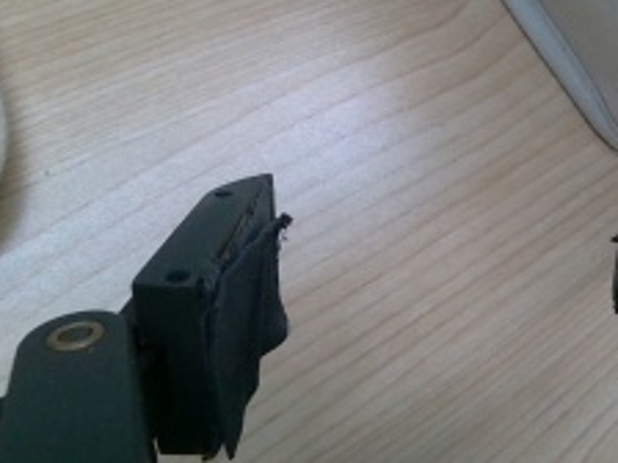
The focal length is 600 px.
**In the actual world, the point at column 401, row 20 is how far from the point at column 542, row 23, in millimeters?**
43

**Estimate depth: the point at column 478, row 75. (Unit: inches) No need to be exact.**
7

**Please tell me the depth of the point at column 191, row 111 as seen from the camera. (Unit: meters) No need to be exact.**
0.16

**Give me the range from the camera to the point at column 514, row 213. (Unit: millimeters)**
163

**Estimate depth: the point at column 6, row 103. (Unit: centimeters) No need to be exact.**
15

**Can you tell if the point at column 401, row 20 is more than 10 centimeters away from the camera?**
Yes

